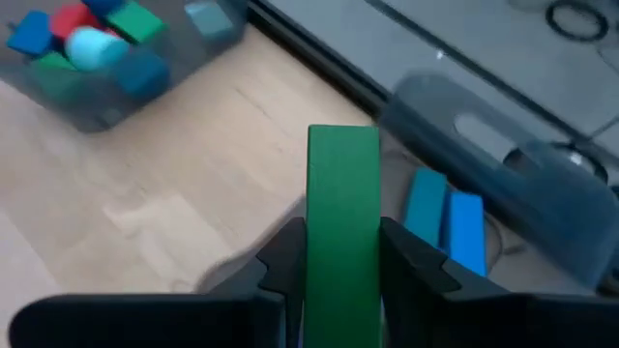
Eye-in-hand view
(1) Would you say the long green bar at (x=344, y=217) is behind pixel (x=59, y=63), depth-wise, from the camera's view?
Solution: No
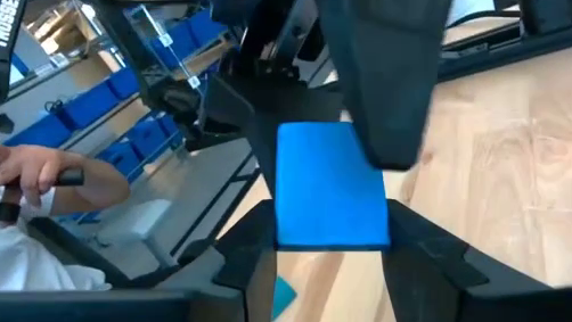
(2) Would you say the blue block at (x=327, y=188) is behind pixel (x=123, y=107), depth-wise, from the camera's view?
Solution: No
